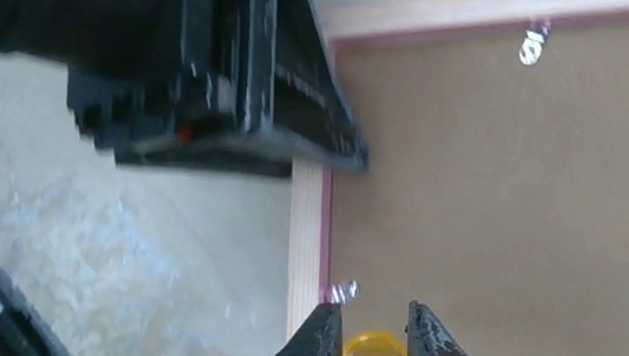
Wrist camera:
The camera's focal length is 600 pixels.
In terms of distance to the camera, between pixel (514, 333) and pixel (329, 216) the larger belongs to pixel (329, 216).
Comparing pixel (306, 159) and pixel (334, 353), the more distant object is pixel (306, 159).
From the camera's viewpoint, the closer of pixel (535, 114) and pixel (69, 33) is pixel (69, 33).
